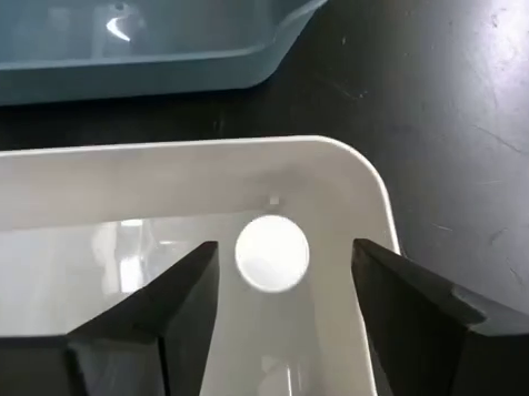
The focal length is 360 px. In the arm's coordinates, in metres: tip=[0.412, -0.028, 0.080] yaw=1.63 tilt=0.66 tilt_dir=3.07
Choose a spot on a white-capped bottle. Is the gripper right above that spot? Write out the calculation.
White-capped bottle: pixel (272, 254)
Spot straight below the gripper: (284, 263)
Gap right in the image ≈ -0.004 m
Gap up in the image ≈ 0.003 m
Image right, in the arm's axes = (cos(yaw), sin(yaw)) = (cos(1.63), sin(1.63)) = (-0.059, 0.998)
Image up, in the arm's axes = (-sin(yaw), cos(yaw)) = (-0.998, -0.059)
Move = gap right · image right + gap up · image up = -0.004 · (-0.059, 0.998) + 0.003 · (-0.998, -0.059) = (-0.003, -0.004) m
Goal = tip + move = (0.412, -0.028) + (-0.003, -0.004) = (0.409, -0.032) m
Distance to move = √((-0.003)² + (-0.004)²) = 0.005 m
Lined up (within 0.02 m)? 0.005 < 0.02, so yes
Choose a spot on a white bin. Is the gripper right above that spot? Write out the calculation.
White bin: pixel (343, 166)
Spot straight below the gripper: (284, 263)
Gap right in the image ≈ 0.020 m
Gap up in the image ≈ 0.033 m
Image right, in the arm's axes = (cos(yaw), sin(yaw)) = (cos(1.63), sin(1.63)) = (-0.059, 0.998)
Image up, in the arm's axes = (-sin(yaw), cos(yaw)) = (-0.998, -0.059)
Move = gap right · image right + gap up · image up = 0.020 · (-0.059, 0.998) + 0.033 · (-0.998, -0.059) = (-0.034, 0.018) m
Goal = tip + move = (0.412, -0.028) + (-0.034, 0.018) = (0.378, -0.010) m
Distance to move = √((-0.034)² + 0.018²) = 0.038 m
Lined up (within 0.02 m)? 0.038 ≥ 0.02, so no
